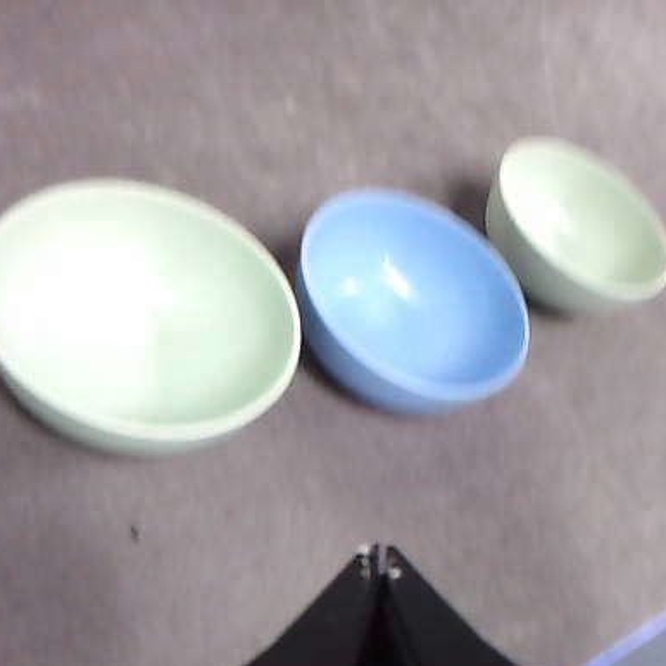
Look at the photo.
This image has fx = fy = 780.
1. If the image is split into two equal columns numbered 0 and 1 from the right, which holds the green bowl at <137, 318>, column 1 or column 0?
column 1
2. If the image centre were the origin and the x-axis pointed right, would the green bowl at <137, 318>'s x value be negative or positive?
negative
